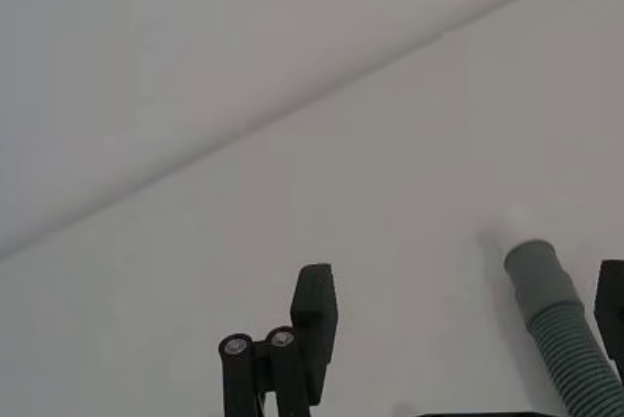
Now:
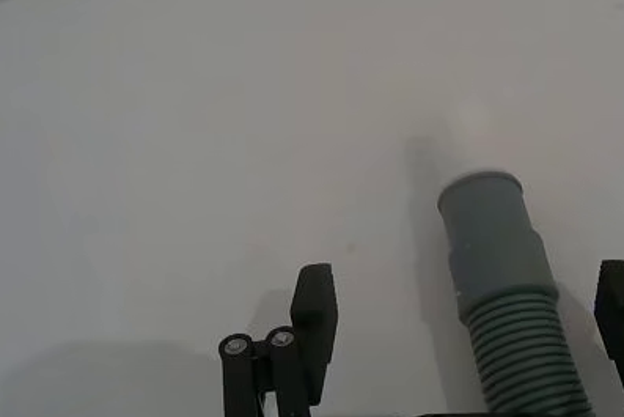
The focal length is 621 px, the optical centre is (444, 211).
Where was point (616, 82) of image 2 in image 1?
[608, 190]
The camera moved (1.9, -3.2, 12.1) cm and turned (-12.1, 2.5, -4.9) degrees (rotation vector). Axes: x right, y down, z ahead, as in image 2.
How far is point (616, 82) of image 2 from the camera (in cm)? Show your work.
Match in image 1: (608, 190)
Lens distortion: small
With the camera's turn undone = (608, 190) rotated by (12.1, -2.5, 4.9) degrees = (590, 70)
Disparity in x = 590 - 616 = -26 px
Pixels from centre = 590 - 444 = 146 px
Depth = (focal length · move right - pixels from centre · move ahead) / disparity = (621 · 1.9 - 146 · 12.1) / (-26) = (1179.9 - 1766.6) / (-26) = -586.7 / (-26) = 22.6 cm
